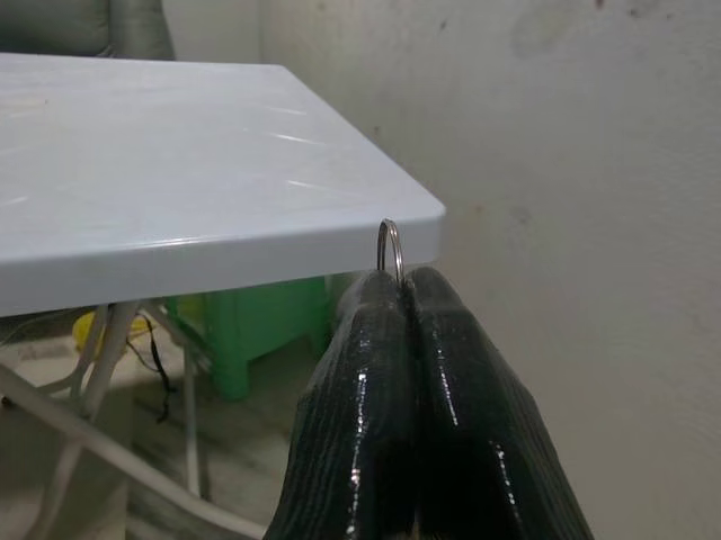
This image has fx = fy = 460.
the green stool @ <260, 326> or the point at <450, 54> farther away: the green stool @ <260, 326>
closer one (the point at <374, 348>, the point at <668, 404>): the point at <374, 348>
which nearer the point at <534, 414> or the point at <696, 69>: the point at <534, 414>
